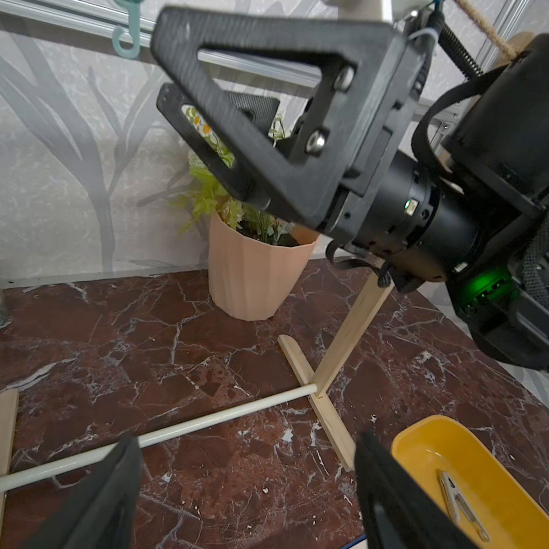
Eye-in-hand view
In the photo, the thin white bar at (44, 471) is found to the left of the gripper.
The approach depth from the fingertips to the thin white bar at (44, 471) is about 13.9cm.
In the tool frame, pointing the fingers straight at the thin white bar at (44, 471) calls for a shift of 21.6cm left and 23.5cm down.
